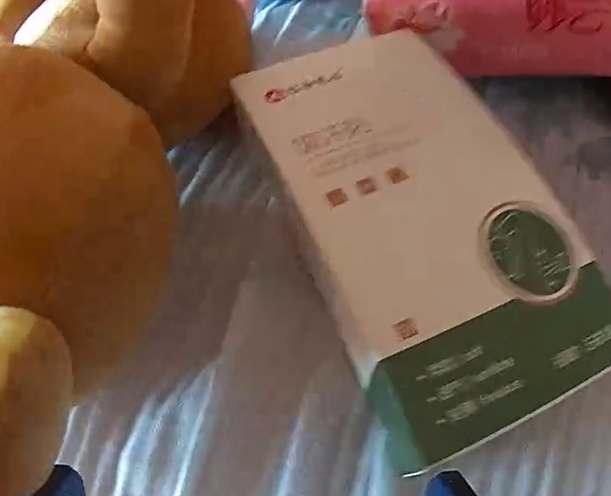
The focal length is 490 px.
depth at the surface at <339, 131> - 15.6 cm
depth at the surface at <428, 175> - 14.6 cm
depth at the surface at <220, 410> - 16.0 cm
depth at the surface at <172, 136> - 17.7 cm
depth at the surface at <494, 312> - 12.4 cm
